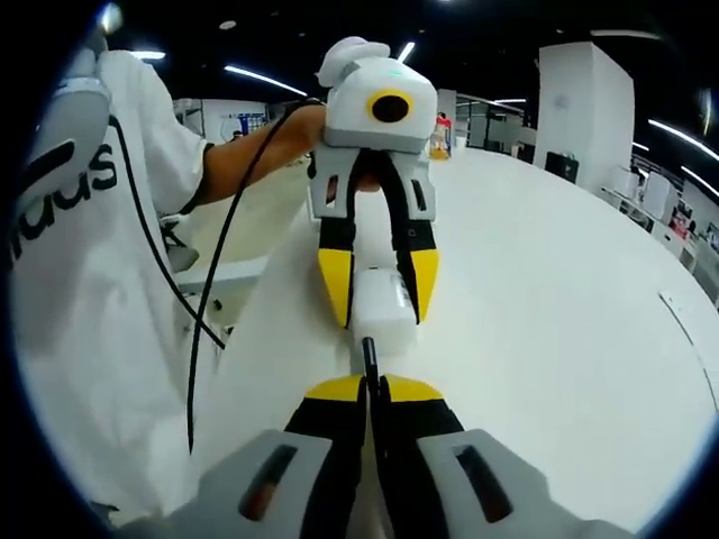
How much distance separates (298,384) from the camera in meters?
0.126

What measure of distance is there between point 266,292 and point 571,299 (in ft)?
0.978

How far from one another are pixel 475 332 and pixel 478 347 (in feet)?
0.046

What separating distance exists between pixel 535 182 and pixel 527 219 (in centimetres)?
49.6

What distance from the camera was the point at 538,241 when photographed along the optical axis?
0.913ft

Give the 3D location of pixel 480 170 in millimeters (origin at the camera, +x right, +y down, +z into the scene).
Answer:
(371, -357, 705)

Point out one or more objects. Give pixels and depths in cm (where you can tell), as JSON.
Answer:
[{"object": "cable", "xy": [370, 357]}, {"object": "adapter", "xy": [382, 301], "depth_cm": 14.2}]

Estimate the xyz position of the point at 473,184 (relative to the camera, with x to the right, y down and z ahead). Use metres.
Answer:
(0.247, -0.218, 0.517)

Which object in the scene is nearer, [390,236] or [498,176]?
[390,236]

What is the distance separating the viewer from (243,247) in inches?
67.49

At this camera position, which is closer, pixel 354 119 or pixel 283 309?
pixel 354 119

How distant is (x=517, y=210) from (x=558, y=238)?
0.370ft

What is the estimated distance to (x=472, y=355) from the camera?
0.142m

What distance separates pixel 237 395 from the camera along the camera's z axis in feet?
0.373

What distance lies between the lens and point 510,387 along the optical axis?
0.389ft

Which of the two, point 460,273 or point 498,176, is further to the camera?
point 498,176

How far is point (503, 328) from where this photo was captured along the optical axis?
0.160 metres

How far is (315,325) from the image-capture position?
0.543 feet
